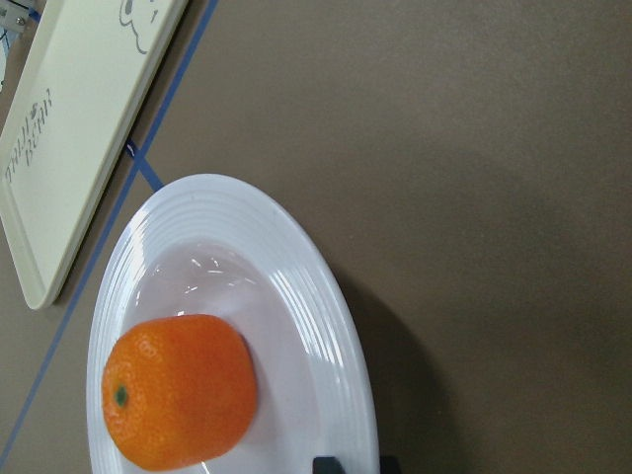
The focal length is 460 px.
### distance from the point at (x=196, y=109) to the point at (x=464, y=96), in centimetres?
18.6 centimetres

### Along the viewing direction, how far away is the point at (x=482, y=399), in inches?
6.4 inches

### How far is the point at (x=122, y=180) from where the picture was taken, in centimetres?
35.6 centimetres

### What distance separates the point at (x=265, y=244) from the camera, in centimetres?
16.6 centimetres

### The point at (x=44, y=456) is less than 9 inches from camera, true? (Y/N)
N

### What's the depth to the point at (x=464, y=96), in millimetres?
181 millimetres

